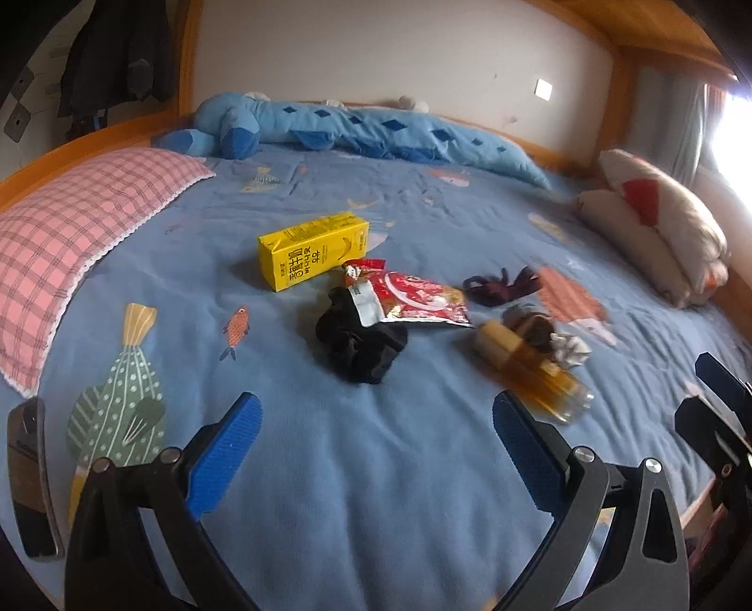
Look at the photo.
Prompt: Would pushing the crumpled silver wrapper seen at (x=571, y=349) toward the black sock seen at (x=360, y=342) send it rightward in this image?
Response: no

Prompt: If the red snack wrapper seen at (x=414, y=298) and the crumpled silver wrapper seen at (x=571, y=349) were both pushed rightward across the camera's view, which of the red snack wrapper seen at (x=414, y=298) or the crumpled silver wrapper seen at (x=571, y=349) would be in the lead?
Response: the crumpled silver wrapper

